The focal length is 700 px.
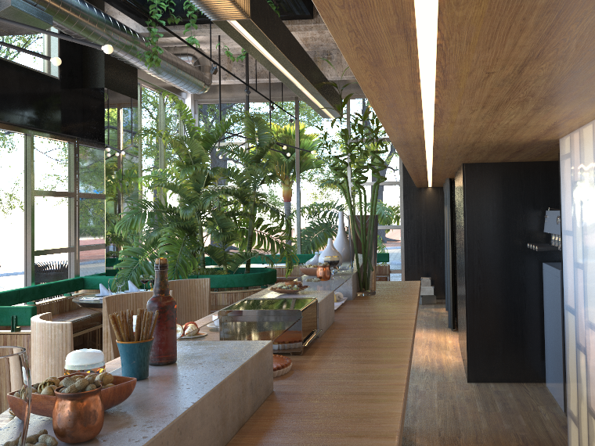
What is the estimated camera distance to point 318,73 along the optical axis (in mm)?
4129

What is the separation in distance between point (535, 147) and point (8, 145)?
5802mm

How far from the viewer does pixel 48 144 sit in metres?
8.77

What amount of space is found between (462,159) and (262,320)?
3712mm

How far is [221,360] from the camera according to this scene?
1.89 meters

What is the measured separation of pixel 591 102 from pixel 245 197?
6.92 meters

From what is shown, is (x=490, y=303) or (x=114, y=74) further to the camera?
(x=114, y=74)

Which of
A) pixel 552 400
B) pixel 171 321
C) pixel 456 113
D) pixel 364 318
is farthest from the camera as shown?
pixel 552 400

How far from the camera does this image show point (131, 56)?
858cm

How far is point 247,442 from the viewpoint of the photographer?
168cm

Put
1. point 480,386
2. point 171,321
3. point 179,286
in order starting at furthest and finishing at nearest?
point 480,386 → point 179,286 → point 171,321

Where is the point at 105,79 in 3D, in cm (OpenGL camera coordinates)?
(-249, 187, -924)

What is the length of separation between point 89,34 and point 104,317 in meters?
4.31

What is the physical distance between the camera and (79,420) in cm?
122

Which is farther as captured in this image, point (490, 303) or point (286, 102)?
point (286, 102)

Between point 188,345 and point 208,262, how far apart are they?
10.9m

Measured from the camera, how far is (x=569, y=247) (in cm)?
405

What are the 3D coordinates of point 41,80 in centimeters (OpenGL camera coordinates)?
(-295, 167, -834)

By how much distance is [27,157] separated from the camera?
27.2 feet

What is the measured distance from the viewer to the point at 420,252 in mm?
12439

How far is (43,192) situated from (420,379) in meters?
4.96

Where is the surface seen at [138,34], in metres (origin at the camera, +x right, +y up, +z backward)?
(-1.94, 2.31, -8.65)

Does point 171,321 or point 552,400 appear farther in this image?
point 552,400
